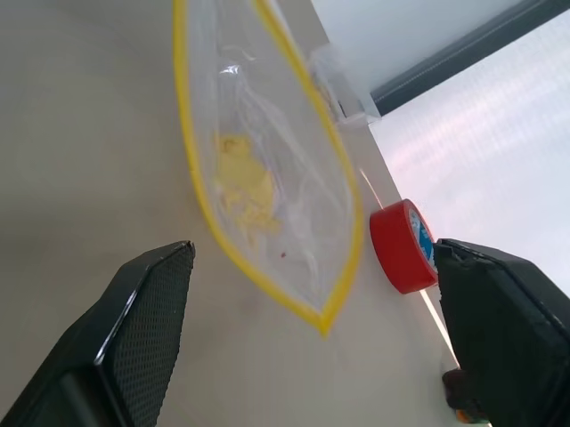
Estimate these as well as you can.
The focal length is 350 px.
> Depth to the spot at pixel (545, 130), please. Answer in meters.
0.662
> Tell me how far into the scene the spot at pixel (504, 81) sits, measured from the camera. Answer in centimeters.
70.8
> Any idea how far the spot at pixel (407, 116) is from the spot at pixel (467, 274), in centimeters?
79.9
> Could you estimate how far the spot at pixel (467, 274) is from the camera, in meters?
0.079
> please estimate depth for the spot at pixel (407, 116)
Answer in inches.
31.5
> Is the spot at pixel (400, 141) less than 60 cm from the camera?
Nope
